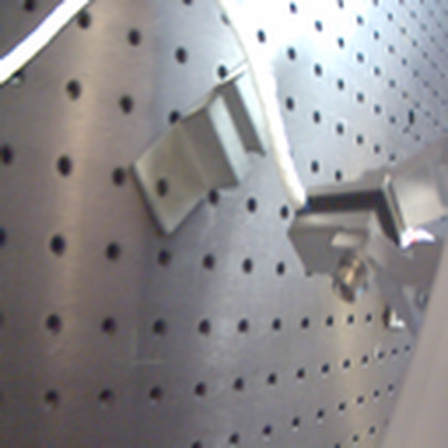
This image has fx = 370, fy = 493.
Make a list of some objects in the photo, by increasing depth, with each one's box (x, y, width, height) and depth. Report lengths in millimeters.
- white cable: [0, 0, 91, 84], 123 mm
- gray metal bracket: [133, 70, 137, 164], 158 mm

